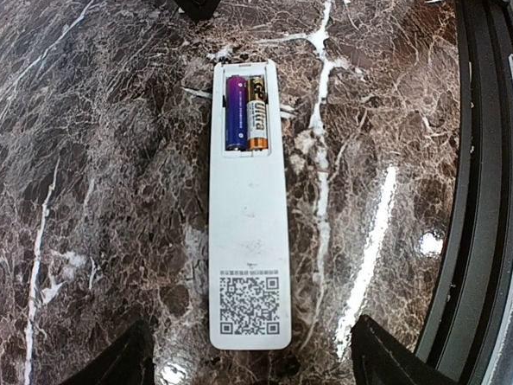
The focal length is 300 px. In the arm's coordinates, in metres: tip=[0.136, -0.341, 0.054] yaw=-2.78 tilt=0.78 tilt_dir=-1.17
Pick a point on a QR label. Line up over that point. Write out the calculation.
QR label: pixel (249, 298)
Spot straight below the gripper: (255, 326)
Offset right in the image ≈ -0.002 m
Offset up in the image ≈ 0.012 m
Image right, in the arm's axes = (cos(yaw), sin(yaw)) = (cos(-2.78), sin(-2.78)) = (-0.935, -0.354)
Image up, in the arm's axes = (-sin(yaw), cos(yaw)) = (0.354, -0.935)
Move = offset right * image right + offset up * image up = -0.002 * (-0.935, -0.354) + 0.012 * (0.354, -0.935) = (0.006, -0.011) m
Target = tip + move = (0.136, -0.341) + (0.006, -0.011) = (0.142, -0.352) m
Distance to move = sqrt(0.006^2 + (-0.011)^2) = 0.013 m
Lined up already (within 0.02 m)? 0.013 < 0.02, so yes
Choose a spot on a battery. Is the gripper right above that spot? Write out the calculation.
Battery: pixel (256, 108)
Spot straight below the gripper: (255, 326)
Offset right in the image ≈ 0.003 m
Offset up in the image ≈ 0.104 m
Image right, in the arm's axes = (cos(yaw), sin(yaw)) = (cos(-2.78), sin(-2.78)) = (-0.935, -0.354)
Image up, in the arm's axes = (-sin(yaw), cos(yaw)) = (0.354, -0.935)
Move = offset right * image right + offset up * image up = 0.003 * (-0.935, -0.354) + 0.104 * (0.354, -0.935) = (0.034, -0.098) m
Target = tip + move = (0.136, -0.341) + (0.034, -0.098) = (0.170, -0.439) m
Distance to move = sqrt(0.034^2 + (-0.098)^2) = 0.104 m
Lined up (within 0.02 m)? 0.104 >= 0.02, so no
